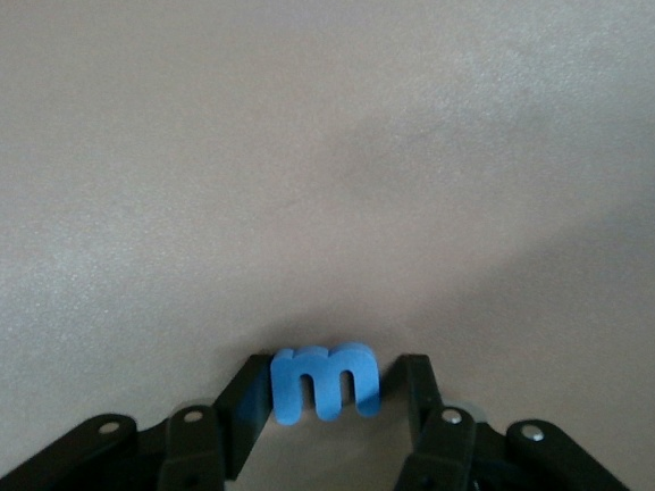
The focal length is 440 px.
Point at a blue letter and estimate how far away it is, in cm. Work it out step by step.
Position in the image: (319, 363)
Endpoints: (322, 348), (328, 419)
Apparent span = √((328 − 322)² + (419 − 348)²) = 71 px
Actual span ≈ 2.4 cm
Distance = focal length × actual span / apparent span = 440 × 2.4 / 71 = 14.9 cm
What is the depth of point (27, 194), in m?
0.15
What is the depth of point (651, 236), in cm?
15.9
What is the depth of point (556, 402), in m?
0.16
